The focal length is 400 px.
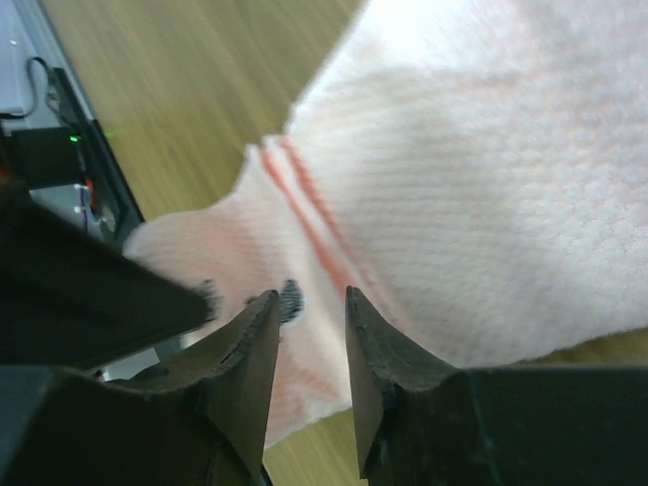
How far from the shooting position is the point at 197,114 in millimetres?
248

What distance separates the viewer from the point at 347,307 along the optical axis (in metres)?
0.134

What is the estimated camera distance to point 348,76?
14.6 centimetres

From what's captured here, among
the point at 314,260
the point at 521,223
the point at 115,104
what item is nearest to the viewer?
the point at 521,223

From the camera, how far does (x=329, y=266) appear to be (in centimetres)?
18.2

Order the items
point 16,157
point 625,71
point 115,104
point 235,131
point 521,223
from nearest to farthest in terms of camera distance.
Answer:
point 625,71 → point 521,223 → point 235,131 → point 115,104 → point 16,157

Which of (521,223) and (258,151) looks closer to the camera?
(521,223)

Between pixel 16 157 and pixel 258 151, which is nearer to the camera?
pixel 258 151

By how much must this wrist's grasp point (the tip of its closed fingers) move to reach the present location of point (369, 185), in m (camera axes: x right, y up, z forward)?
(0.022, 0.042, 0.004)

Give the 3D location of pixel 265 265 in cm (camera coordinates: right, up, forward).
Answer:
(-3.2, -1.1, 21.4)

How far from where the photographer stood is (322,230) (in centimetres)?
17.9

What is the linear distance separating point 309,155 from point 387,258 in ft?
0.184

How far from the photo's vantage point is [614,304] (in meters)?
0.107

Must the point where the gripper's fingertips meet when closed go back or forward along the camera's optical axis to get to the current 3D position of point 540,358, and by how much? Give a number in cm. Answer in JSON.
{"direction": "back", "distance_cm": 2.1}

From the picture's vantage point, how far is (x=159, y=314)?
16.1 cm

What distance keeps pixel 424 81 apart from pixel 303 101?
5.9cm

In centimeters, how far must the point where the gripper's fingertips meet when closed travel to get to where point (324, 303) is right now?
4.6

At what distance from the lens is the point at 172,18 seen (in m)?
0.238

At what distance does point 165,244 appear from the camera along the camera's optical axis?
197mm

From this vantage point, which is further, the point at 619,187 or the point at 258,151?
the point at 258,151

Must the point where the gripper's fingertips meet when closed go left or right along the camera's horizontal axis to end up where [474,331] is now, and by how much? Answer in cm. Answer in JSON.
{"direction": "right", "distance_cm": 5.8}

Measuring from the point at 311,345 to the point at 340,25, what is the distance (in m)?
0.144

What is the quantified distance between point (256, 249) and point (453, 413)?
188 millimetres

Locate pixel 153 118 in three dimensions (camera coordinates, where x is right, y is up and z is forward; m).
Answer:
(-0.130, 0.095, 0.298)

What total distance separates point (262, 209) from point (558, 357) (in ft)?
0.490

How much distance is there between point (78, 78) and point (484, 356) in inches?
18.19

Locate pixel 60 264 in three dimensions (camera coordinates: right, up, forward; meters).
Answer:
(-0.095, -0.007, 0.141)
